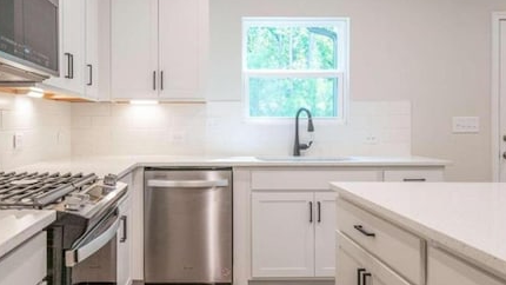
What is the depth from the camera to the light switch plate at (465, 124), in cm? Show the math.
Edges: (451, 124), (479, 124)
Real size across the view ≈ 23.9 cm
Size in pixels = 479 - 451 = 28 px
Focal length ≈ 400 px
Depth = focal length · real size / size in pixels = 400 · 23.9 / 28 = 341.4 cm
